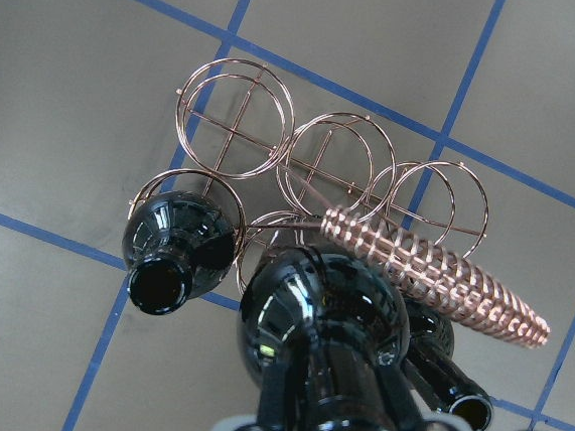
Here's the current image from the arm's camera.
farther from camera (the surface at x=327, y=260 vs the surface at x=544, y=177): the surface at x=544, y=177
